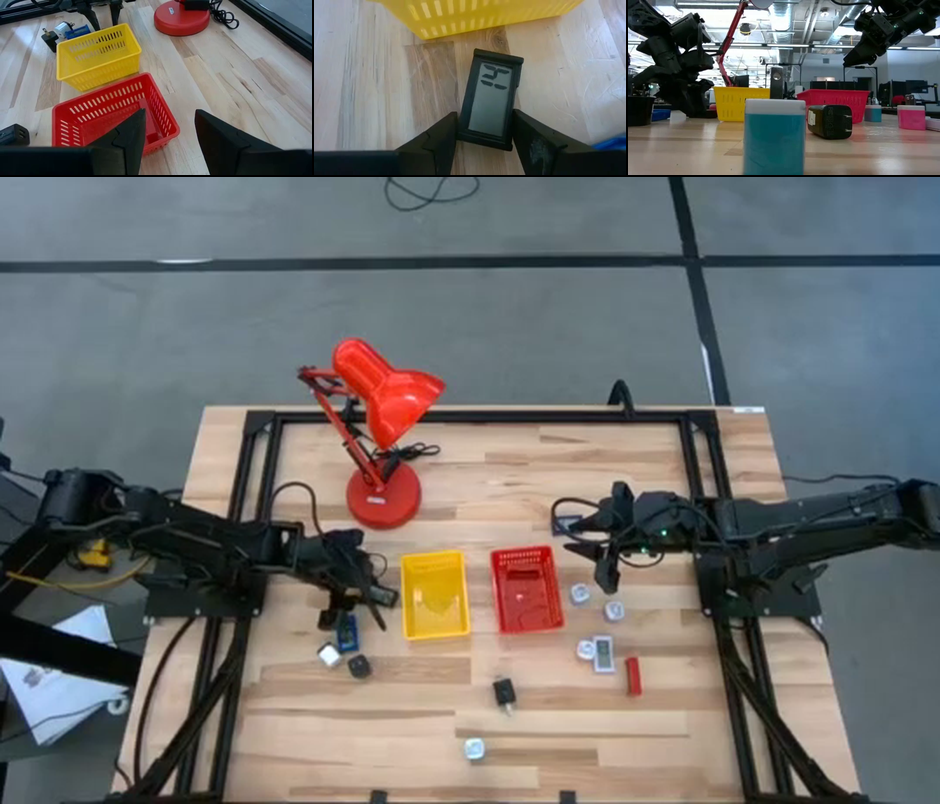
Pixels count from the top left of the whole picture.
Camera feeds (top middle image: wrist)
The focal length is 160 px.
please estimate depth for the spot at pixel <571, 121>
[a] 5.3 cm [b] 11.3 cm
b
please estimate depth for the grey screen at pixel <490, 99>
[a] 10.3 cm [b] 16.1 cm
a
please estimate depth for the spot at pixel <364, 149>
[a] 6.3 cm [b] 2.2 cm [c] 10.8 cm [d] 3.7 cm
c
please estimate depth for the spot at pixel <521, 52>
[a] 26.1 cm [b] 6.2 cm [c] 3.0 cm [d] 12.7 cm
d
